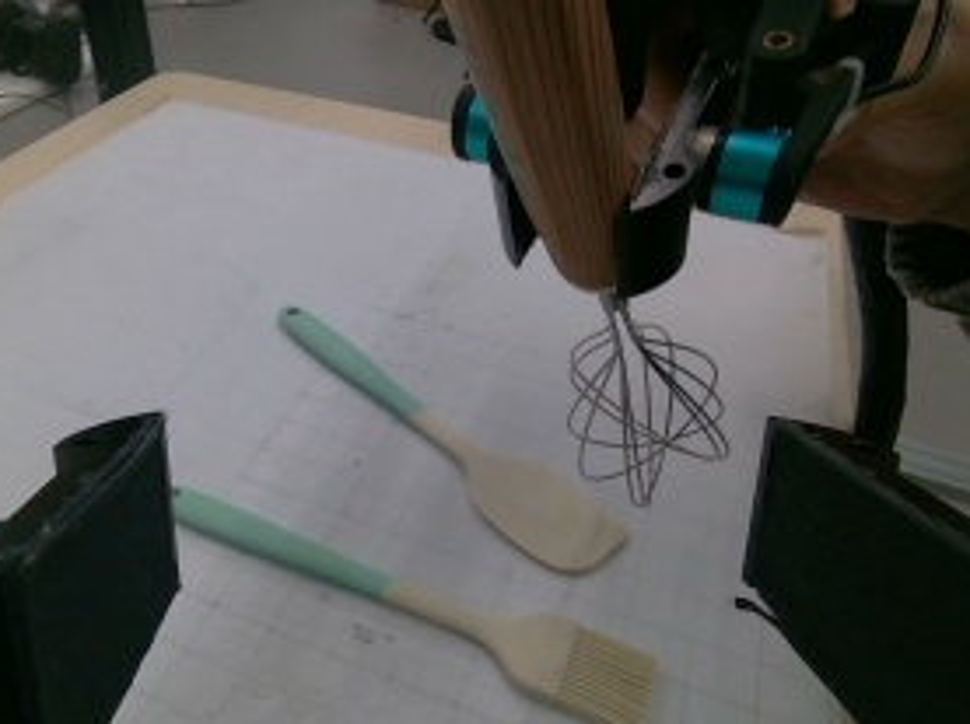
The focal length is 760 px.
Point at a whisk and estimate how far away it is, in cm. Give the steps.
Location: (646, 410)
Opposite edges: (573, 366), (712, 460)
Apparent span = sqrt((712 - 573)**2 + (460 - 366)**2) = 168 px
Actual span ~ 8.2 cm
Depth = focal length * actual span / apparent span = 760 * 8.2 / 168 = 37.1 cm
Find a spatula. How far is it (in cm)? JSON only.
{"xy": [548, 515], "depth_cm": 31.5}
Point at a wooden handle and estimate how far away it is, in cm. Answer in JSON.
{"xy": [537, 43], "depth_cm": 10.3}
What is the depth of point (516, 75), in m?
0.106
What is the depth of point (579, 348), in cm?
40.0
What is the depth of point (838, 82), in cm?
13.7
